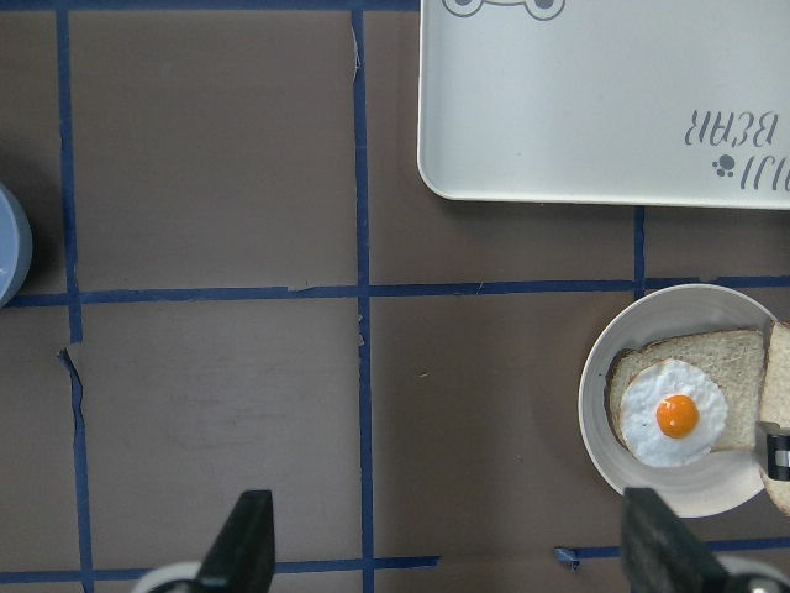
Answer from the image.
**Question:** Determine the axial distance between the fingertips and the fried egg at (673, 408). (in cm) Number only.
**Answer:** 30.7

**Question:** For alignment with the fried egg at (673, 408), what lateral step should the arm take, in cm?
**Answer:** 21.2 right

